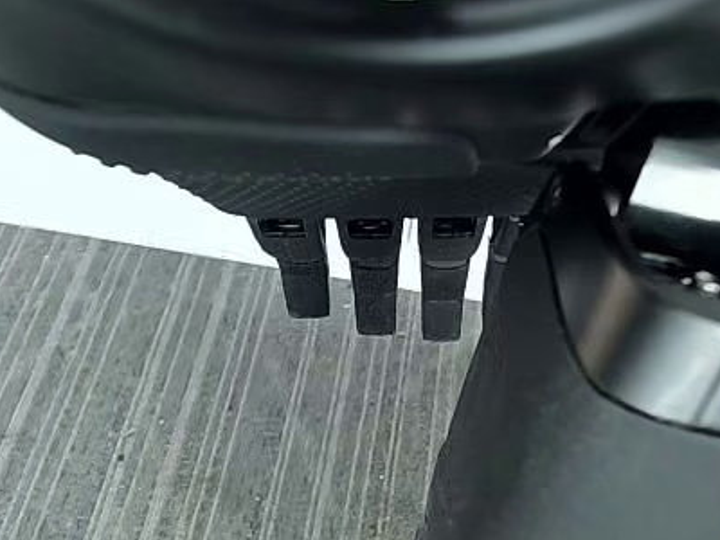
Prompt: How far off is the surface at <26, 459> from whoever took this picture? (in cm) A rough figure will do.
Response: Estimated at 58 centimeters.

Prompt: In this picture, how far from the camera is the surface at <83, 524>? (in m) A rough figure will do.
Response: Close to 0.55 meters.

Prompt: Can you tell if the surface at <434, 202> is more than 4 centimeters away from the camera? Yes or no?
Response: yes

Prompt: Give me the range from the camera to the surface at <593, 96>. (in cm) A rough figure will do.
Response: Estimated at 5 centimeters.

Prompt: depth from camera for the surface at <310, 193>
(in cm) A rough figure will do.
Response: Estimated at 9 centimeters.

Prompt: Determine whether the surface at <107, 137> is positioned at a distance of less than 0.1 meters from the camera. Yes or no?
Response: yes

